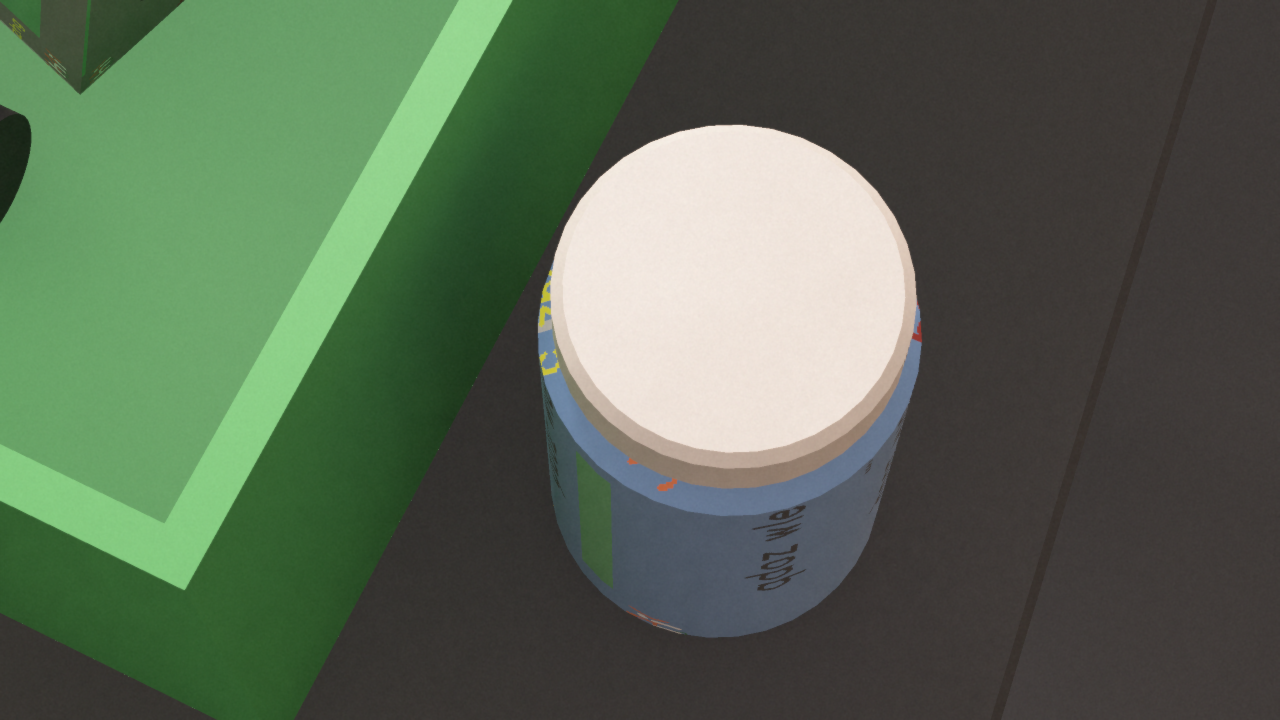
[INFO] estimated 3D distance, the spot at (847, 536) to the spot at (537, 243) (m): 0.096
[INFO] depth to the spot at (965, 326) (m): 0.570
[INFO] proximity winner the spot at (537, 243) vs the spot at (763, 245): spot at (763, 245)
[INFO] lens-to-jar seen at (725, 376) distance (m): 0.450
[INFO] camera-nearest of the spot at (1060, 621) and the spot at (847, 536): spot at (847, 536)
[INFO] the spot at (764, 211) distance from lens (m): 0.460
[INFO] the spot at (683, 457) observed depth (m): 0.448
